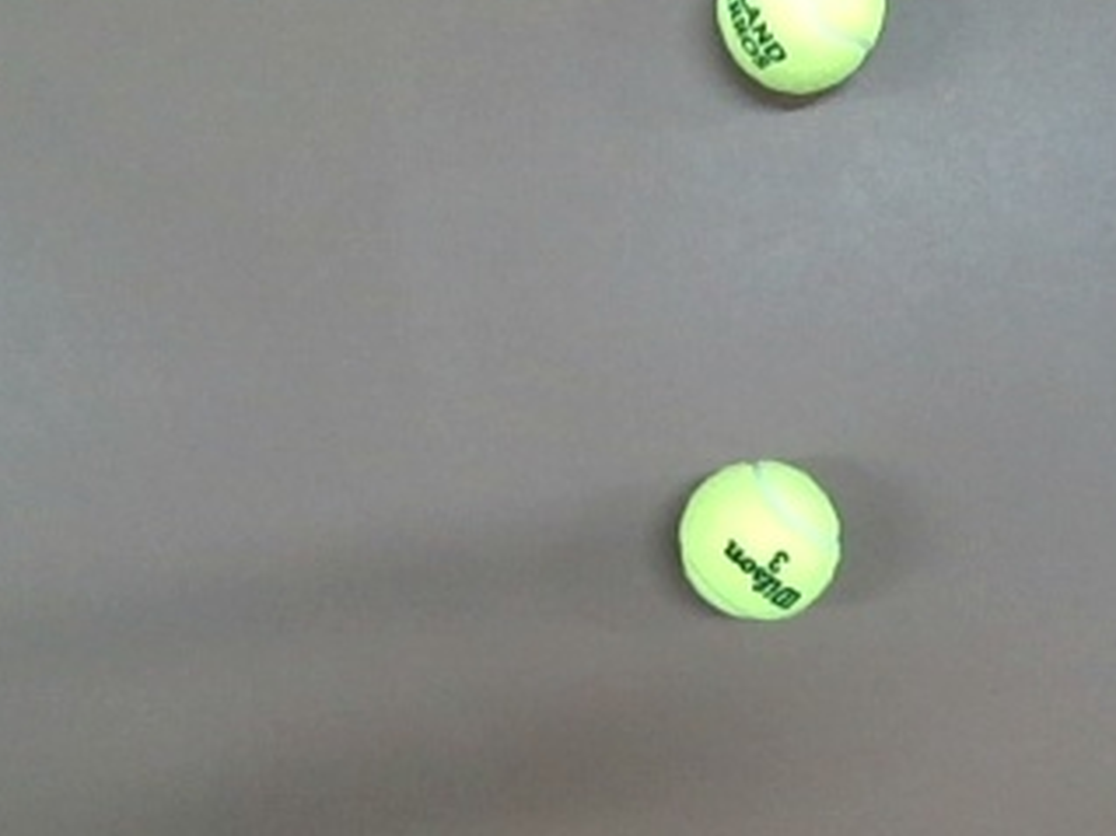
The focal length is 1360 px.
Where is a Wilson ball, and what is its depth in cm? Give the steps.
Location: (757, 540)
Edge pixels: (676, 542), (841, 542)
Span in pixels = 841 - 676 = 165 px
Actual span ≈ 6.9 cm
Depth = focal length × actual span / span in pixels = 1360 × 6.9 / 165 = 56.9 cm
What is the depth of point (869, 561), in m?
0.617
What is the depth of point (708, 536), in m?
0.565
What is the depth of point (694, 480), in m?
0.614
